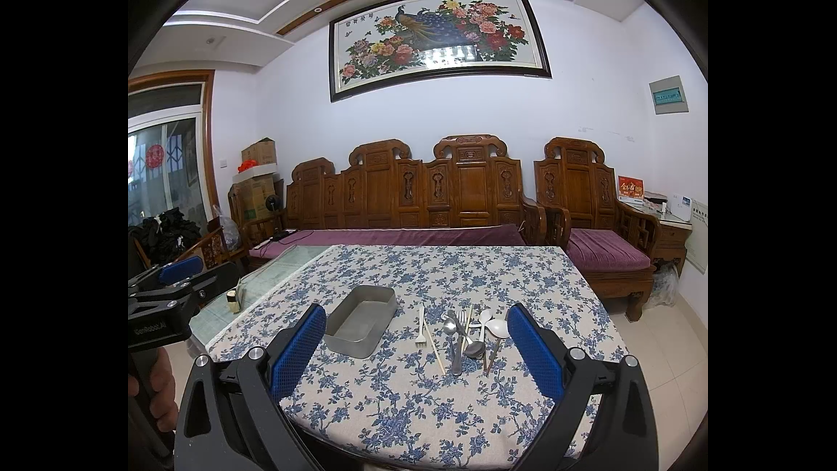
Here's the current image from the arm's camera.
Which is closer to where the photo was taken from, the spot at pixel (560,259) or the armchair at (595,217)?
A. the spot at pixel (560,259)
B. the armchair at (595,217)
A. the spot at pixel (560,259)
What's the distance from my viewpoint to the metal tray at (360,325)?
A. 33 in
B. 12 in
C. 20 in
C. 20 in
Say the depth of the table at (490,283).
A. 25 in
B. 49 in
A. 25 in
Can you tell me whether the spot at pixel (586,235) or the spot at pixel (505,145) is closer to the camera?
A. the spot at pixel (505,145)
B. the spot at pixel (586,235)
B. the spot at pixel (586,235)
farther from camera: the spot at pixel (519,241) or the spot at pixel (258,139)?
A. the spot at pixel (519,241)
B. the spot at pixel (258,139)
B. the spot at pixel (258,139)
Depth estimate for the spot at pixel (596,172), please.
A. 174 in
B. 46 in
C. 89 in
B. 46 in
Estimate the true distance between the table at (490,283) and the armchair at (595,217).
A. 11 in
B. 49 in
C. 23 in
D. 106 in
B. 49 in
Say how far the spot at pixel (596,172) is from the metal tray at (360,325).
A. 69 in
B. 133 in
A. 69 in
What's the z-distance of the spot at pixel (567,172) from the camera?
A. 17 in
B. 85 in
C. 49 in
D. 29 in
C. 49 in
